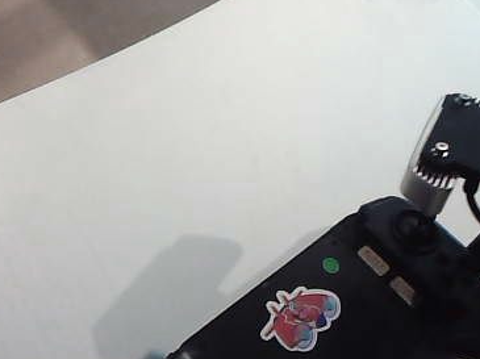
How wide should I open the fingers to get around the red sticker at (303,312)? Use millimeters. 35 mm
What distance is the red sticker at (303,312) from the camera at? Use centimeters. 33.5 cm
